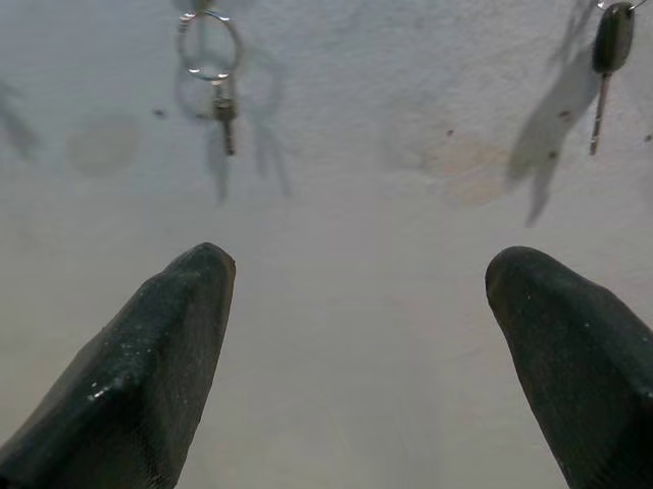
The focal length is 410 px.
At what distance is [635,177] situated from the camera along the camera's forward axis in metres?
0.241

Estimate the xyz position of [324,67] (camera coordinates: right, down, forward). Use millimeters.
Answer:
(0, -101, 244)

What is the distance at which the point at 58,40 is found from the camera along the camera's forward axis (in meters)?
0.261

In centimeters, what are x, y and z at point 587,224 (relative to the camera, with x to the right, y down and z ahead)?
(16.7, -0.9, 26.1)

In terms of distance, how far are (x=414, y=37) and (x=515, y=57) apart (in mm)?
56

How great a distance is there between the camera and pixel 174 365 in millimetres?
67

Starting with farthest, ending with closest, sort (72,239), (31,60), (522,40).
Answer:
(72,239) → (31,60) → (522,40)

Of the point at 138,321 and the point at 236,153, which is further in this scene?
the point at 236,153

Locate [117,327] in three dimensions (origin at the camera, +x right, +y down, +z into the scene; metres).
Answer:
(-0.033, 0.014, 0.066)

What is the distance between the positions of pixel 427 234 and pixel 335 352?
138 mm

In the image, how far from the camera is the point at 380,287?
314 mm

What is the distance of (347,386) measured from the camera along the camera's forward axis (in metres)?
0.374

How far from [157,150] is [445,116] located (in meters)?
0.195

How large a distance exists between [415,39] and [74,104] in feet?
0.755

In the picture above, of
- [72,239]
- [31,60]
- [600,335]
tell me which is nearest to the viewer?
[600,335]

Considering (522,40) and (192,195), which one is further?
(192,195)

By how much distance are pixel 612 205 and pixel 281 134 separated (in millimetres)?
212

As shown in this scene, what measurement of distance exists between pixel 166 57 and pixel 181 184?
0.087m

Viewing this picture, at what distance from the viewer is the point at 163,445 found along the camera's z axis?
0.066m

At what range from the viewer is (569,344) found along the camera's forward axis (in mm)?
71

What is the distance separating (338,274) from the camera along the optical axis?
31.5 cm

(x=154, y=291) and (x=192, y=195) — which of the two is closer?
(x=154, y=291)

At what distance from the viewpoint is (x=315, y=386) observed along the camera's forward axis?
1.255 ft
